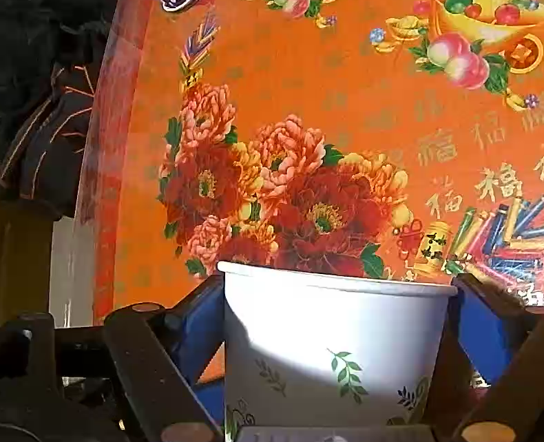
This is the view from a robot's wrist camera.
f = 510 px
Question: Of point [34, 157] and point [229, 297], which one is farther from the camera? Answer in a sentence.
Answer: As for point [229, 297] and point [34, 157], the farther away is point [34, 157].

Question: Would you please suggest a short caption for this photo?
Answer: Gripper at a cup over a festive tablecloth

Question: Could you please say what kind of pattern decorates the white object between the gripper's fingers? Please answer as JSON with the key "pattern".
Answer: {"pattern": "leafy sprigs"}

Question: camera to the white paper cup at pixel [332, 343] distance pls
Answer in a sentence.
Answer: The camera is separated from the white paper cup at pixel [332, 343] by 10.9 cm.

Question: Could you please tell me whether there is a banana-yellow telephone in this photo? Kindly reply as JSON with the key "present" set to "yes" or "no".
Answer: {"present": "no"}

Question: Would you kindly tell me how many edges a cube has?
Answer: Twelve edges

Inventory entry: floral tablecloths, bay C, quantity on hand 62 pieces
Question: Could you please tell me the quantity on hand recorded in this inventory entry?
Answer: The quantity on hand is 62 pieces.

